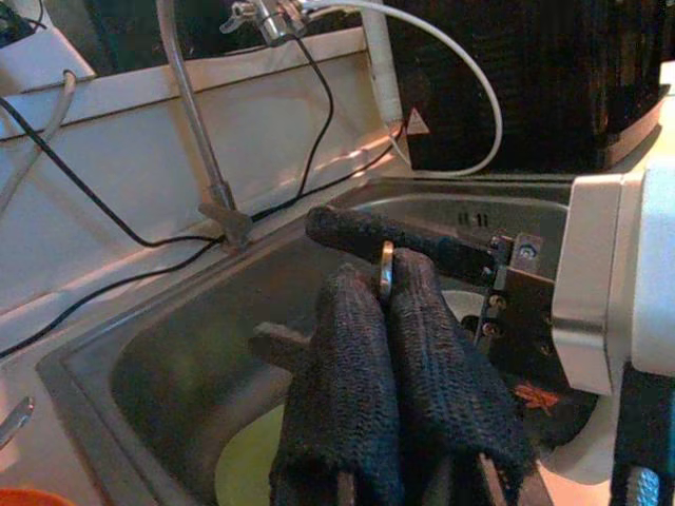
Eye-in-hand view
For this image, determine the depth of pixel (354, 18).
Somewhere near 70.0 centimetres.
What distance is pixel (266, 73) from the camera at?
Estimated at 59.7 centimetres.
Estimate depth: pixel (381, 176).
Looks like 71.5 centimetres.
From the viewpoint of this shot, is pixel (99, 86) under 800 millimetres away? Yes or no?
Yes.
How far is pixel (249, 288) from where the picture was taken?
Roughly 54.2 centimetres from the viewpoint.
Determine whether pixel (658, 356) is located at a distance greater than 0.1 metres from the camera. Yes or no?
No.
